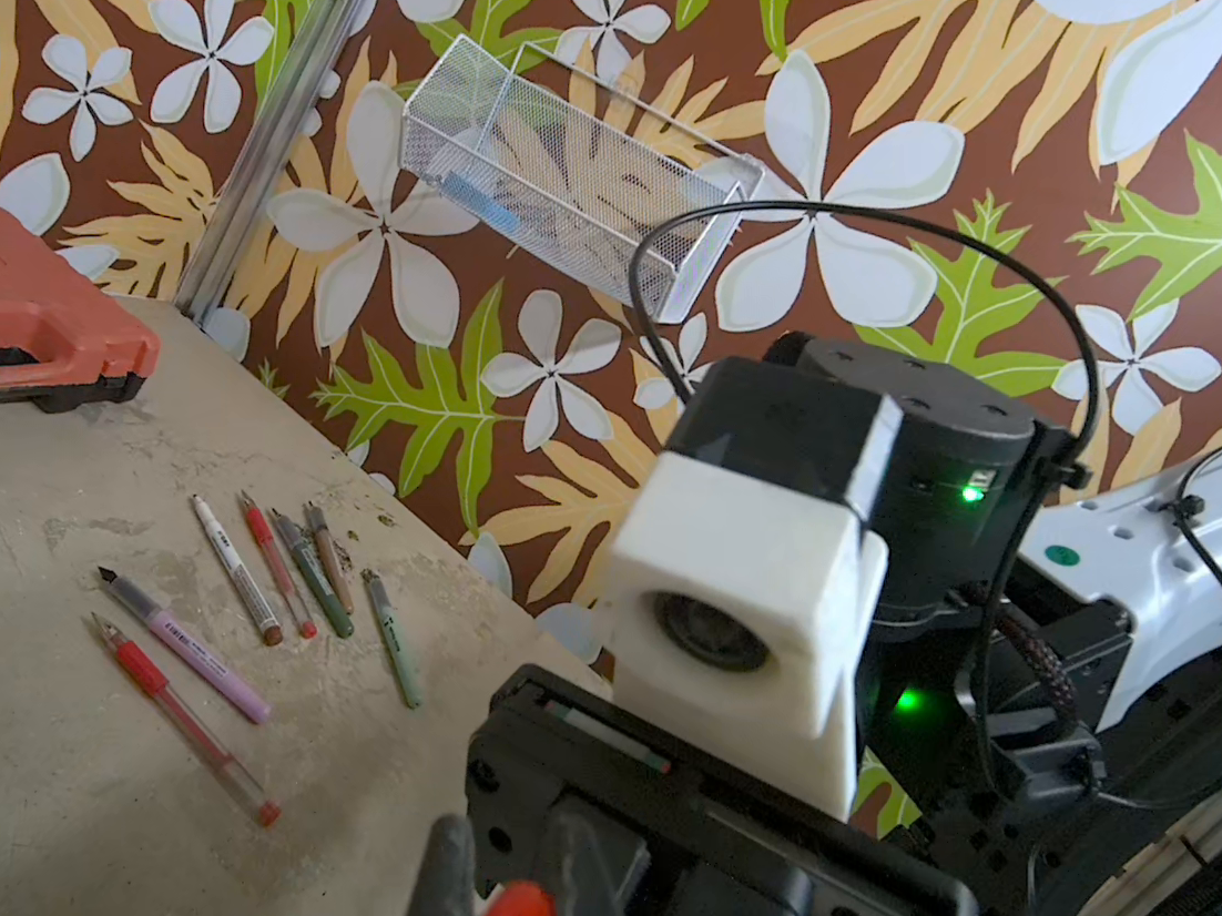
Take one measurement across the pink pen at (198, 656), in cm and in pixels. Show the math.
Physical size ≈ 12.1 cm
Edges: (103, 567), (266, 720)
Size in pixels = √((266 - 103)² + (720 - 567)²) = 224 px
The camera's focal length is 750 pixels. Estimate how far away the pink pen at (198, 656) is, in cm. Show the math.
Distance from the camera = focal length × physical size / size in pixels = 750 × 12.1 / 224 = 40.5 cm
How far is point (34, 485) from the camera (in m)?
0.444
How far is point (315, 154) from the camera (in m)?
0.805
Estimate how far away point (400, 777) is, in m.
0.430
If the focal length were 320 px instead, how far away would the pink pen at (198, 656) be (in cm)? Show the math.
Distance from the camera = focal length × physical size / size in pixels = 320 × 12.1 / 224 = 17.3 cm
